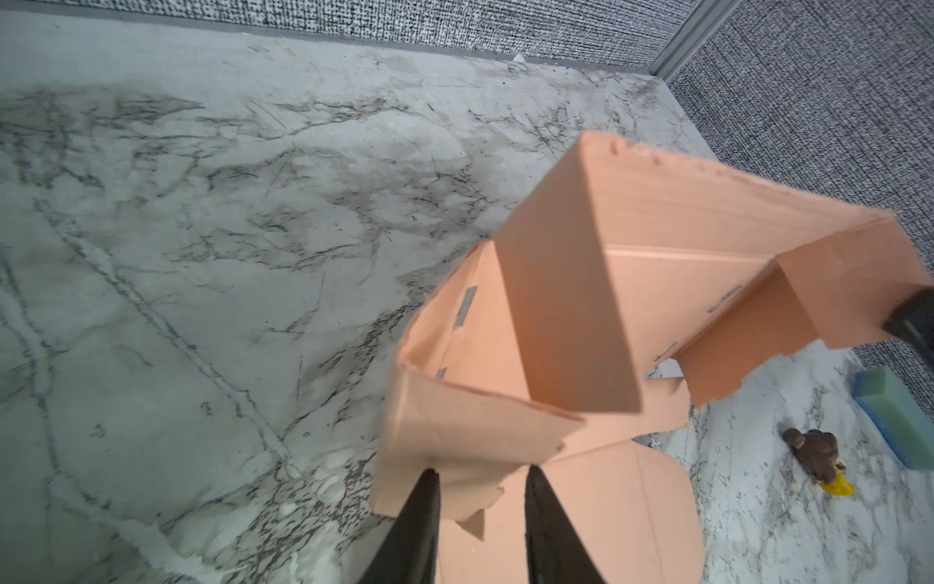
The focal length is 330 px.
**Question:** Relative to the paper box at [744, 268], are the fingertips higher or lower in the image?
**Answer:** lower

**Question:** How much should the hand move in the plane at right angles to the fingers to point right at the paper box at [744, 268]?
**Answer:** right 12.1 cm and up 3.2 cm

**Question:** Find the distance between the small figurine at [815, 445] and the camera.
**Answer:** 30.7 cm

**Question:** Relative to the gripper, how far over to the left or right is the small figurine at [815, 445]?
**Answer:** right 31.9 cm

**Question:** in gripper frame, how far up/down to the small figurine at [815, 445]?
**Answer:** down 16.7 cm

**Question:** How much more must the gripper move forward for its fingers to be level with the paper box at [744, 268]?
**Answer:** 7.5 cm

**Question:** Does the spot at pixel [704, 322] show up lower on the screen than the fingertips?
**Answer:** no

